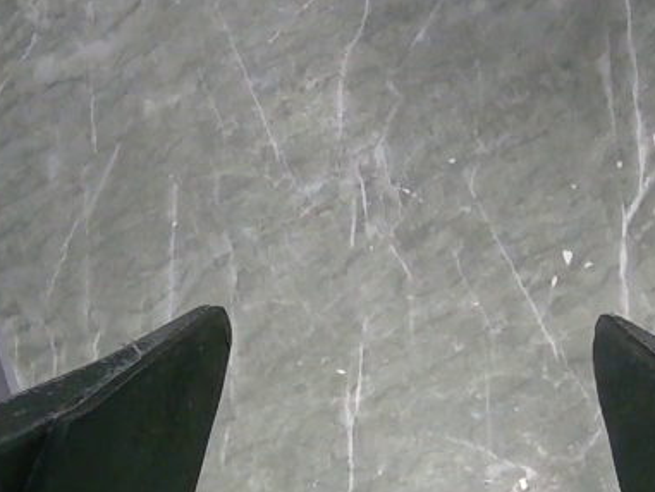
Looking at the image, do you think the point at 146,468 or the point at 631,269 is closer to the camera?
the point at 146,468

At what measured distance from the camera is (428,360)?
0.330m

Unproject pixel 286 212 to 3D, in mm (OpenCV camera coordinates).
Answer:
(-20, -17, 351)

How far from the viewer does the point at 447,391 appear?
1.074ft

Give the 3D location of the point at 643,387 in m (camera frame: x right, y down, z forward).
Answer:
(0.058, 0.026, 0.117)

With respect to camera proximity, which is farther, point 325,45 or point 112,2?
point 112,2

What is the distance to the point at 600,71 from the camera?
0.299m

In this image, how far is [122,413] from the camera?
3.86 inches

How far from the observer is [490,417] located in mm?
321

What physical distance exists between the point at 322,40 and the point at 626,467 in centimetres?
27.0

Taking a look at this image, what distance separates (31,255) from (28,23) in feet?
0.425

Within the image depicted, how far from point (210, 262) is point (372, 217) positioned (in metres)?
0.091

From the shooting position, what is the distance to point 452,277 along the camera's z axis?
32.4cm

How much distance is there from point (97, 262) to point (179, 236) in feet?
0.171

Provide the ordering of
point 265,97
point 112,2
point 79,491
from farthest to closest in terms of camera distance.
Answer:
point 112,2, point 265,97, point 79,491

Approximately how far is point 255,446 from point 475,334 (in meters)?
0.131

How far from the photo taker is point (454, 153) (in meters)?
0.322

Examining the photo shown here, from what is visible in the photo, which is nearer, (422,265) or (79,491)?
(79,491)

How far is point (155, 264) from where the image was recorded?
0.375m

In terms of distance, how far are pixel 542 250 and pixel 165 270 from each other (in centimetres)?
19.8

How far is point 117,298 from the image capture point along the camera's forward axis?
383mm

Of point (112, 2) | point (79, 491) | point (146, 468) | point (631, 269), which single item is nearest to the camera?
point (79, 491)

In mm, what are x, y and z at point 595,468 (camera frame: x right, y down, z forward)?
(127, 106, 306)
